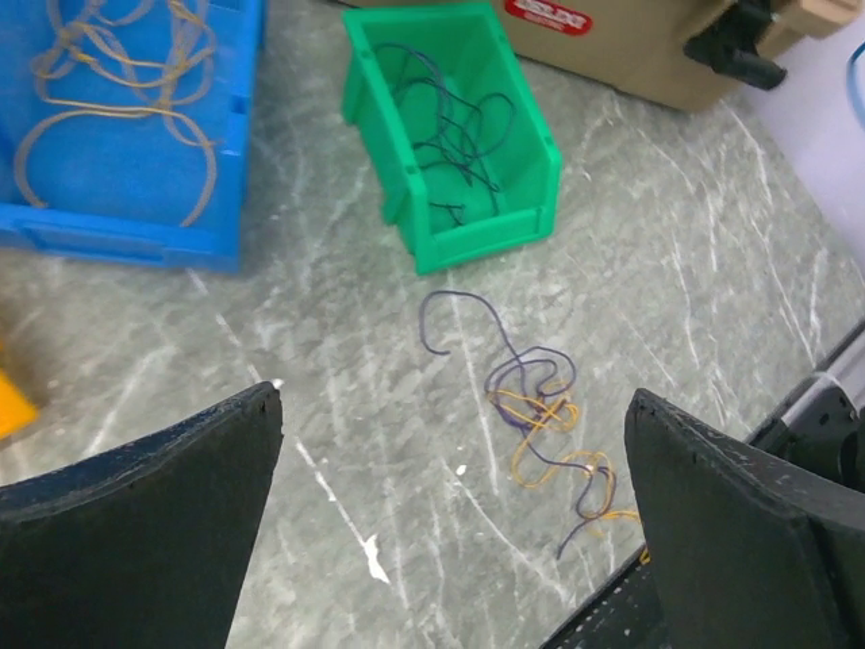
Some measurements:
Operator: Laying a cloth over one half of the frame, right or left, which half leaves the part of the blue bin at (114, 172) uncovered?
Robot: Right
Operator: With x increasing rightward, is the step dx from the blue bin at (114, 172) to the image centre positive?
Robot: Yes
